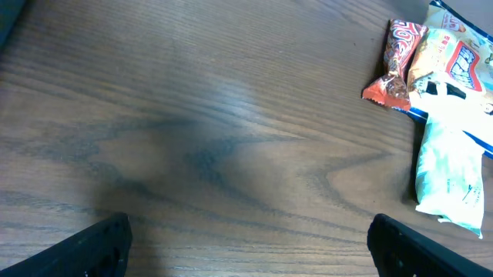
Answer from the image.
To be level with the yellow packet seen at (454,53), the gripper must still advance 29 centimeters.
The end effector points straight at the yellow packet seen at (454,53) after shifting 28 centimeters right and 3 centimeters up.
